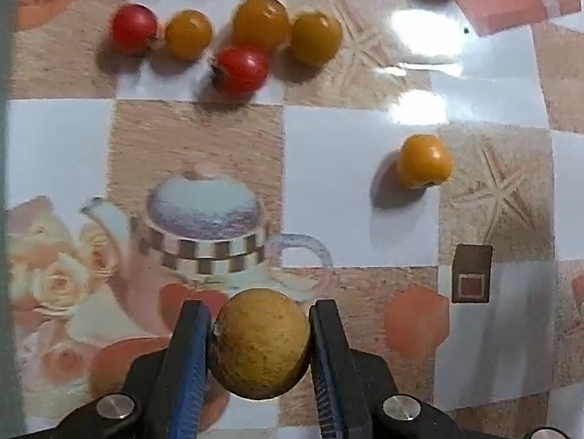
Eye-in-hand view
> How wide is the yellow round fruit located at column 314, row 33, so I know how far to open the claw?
0.020 metres
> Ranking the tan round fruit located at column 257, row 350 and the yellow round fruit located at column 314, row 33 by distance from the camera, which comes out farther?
the yellow round fruit
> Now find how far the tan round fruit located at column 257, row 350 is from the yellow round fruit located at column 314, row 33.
0.125 metres
